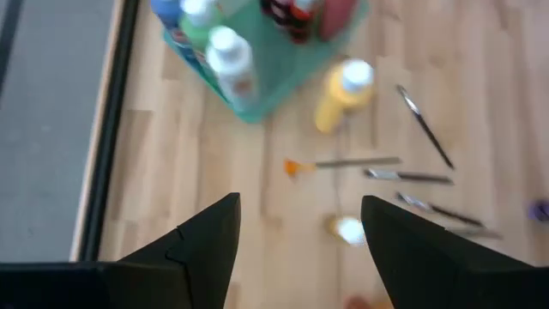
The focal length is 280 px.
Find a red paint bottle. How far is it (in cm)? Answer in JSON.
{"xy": [300, 16], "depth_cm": 39.3}
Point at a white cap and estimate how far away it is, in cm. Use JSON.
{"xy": [357, 77], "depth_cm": 27.6}
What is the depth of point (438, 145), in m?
0.428
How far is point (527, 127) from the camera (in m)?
0.435
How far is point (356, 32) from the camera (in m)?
0.464
